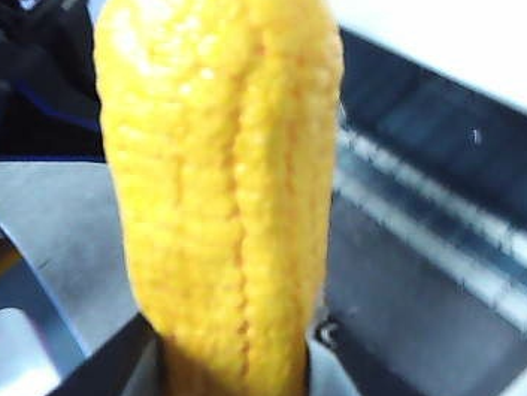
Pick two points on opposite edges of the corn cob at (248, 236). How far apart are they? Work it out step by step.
True size ≈ 3.4 cm
Endpoints: (124, 236), (327, 236)
Apparent size = 327 - 124 = 203 px
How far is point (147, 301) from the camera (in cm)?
11.4
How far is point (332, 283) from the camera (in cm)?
53.5
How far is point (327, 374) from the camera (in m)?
0.104
